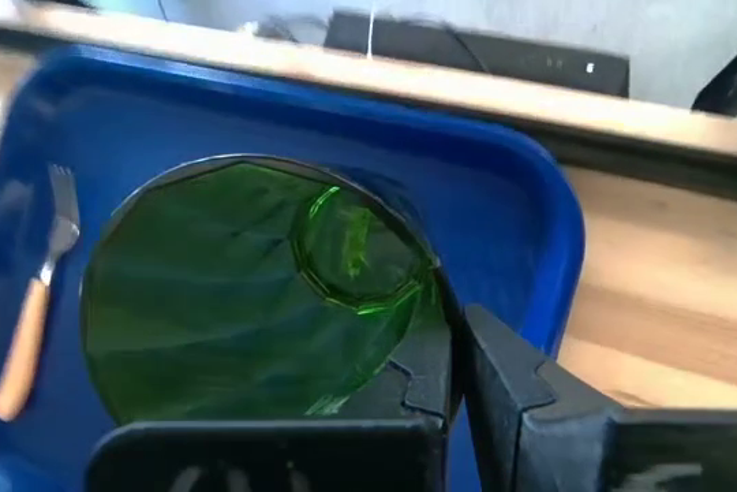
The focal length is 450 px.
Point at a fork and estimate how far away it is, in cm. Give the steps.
Position in the image: (6, 403)
Edges: (7, 419), (70, 173)
Apparent size = sqrt((70 - 7)^2 + (419 - 173)^2) = 254 px
Actual size ≈ 20.2 cm
Distance = focal length * actual size / apparent size = 450 * 20.2 / 254 = 35.8 cm
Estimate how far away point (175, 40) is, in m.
0.33
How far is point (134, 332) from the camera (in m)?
0.12
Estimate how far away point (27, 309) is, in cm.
35.2
